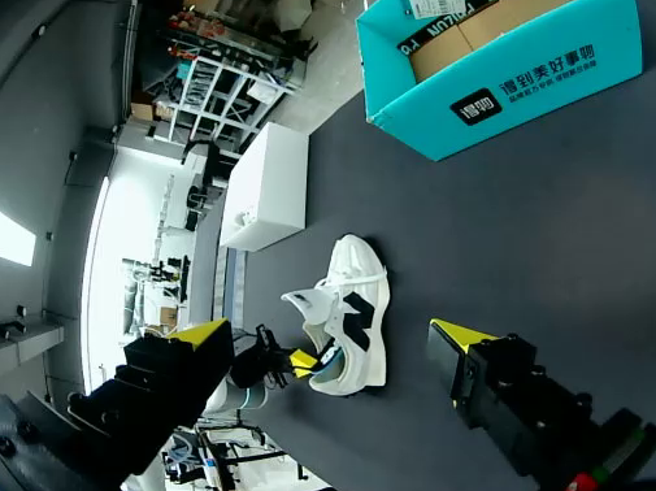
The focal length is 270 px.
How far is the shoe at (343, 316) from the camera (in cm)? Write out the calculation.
Actual size ≈ 14.7 cm
Opposite edges: (304, 329), (387, 303)
Apparent size = sqrt((387 - 304)^2 + (329 - 303)^2) = 87 px
Depth = focal length * actual size / apparent size = 270 * 14.7 / 87 = 45.6 cm
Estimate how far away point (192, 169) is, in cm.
348.5
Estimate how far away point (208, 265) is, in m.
1.777
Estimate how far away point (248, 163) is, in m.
0.870
